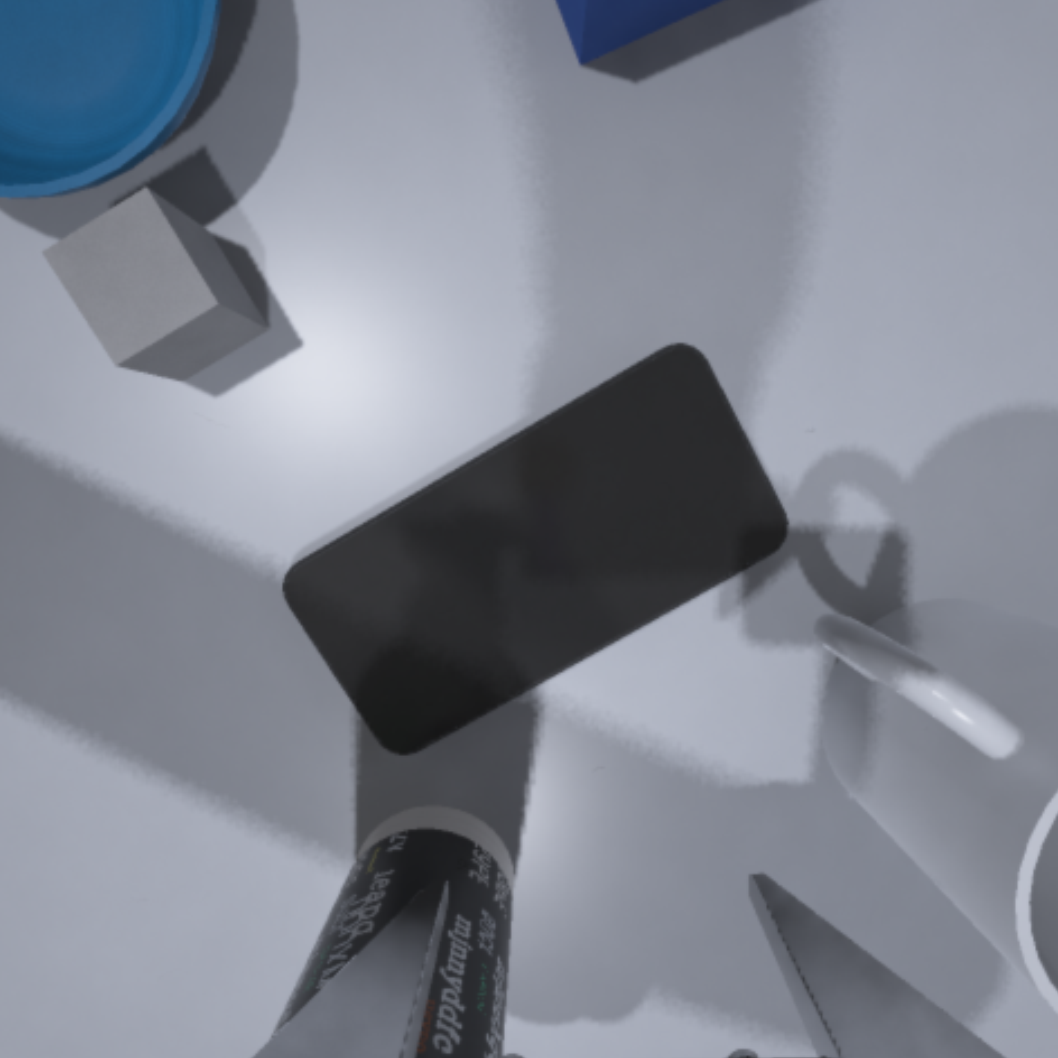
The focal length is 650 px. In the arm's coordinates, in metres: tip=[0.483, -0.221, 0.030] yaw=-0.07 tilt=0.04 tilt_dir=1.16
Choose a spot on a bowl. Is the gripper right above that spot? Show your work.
Bowl: at (61, 59)
Spot straight below the gripper: (579, 746)
Gap right in the picture ≈ -0.151 m
Gap up in the picture ≈ 0.221 m
Picture right, in the arm's axes = (cos(yaw), sin(yaw)) = (cos(-0.07), sin(-0.07)) = (0.998, -0.070)
Picture up, in the arm's axes = (-sin(yaw), cos(yaw)) = (0.070, 0.998)
Move = gap right · picture right + gap up · picture up = -0.151 · (0.998, -0.070) + 0.221 · (0.070, 0.998) = (-0.135, 0.231) m
Goal = tip + move = (0.483, -0.221) + (-0.135, 0.231) = (0.348, 0.010) m
Distance to move = √((-0.135)² + 0.231²) = 0.268 m
Lined up (within 0.02 m)? 0.268 ≥ 0.02, so no
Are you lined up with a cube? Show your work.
Cube: at (155, 288)
Spot straight below the gripper: (579, 746)
Gap right in the picture ≈ -0.115 m
Gap up in the picture ≈ 0.148 m
Picture right, in the arm's axes = (cos(yaw), sin(yaw)) = (cos(-0.07), sin(-0.07)) = (0.998, -0.070)
Picture up, in the arm's axes = (-sin(yaw), cos(yaw)) = (0.070, 0.998)
Move = gap right · picture right + gap up · picture up = -0.115 · (0.998, -0.070) + 0.148 · (0.070, 0.998) = (-0.104, 0.156) m
Goal = tip + move = (0.483, -0.221) + (-0.104, 0.156) = (0.379, -0.065) m
Distance to move = √((-0.104)² + 0.156²) = 0.187 m
Lined up (within 0.02 m)? 0.187 ≥ 0.02, so no
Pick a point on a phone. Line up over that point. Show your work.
Phone: at (539, 552)
Spot straight below the gripper: (579, 746)
Gap right in the picture ≈ -0.013 m
Gap up in the picture ≈ 0.071 m
Picture right, in the arm's axes = (cos(yaw), sin(yaw)) = (cos(-0.07), sin(-0.07)) = (0.998, -0.070)
Picture up, in the arm's axes = (-sin(yaw), cos(yaw)) = (0.070, 0.998)
Move = gap right · picture right + gap up · picture up = -0.013 · (0.998, -0.070) + 0.071 · (0.070, 0.998) = (-0.008, 0.072) m
Goal = tip + move = (0.483, -0.221) + (-0.008, 0.072) = (0.475, -0.149) m
Distance to move = √((-0.008)² + 0.072²) = 0.072 m
Lined up before the move (within 0.02 m)? 0.072 ≥ 0.02, so no
